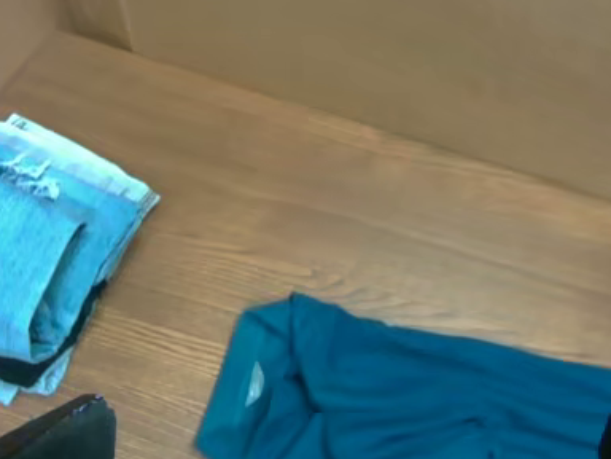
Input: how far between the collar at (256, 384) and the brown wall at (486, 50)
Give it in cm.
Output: 47.1 centimetres
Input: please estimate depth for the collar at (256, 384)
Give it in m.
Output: 0.571 metres
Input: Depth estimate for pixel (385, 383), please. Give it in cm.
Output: 56.8 centimetres
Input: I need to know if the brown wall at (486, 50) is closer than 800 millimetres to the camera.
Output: Yes
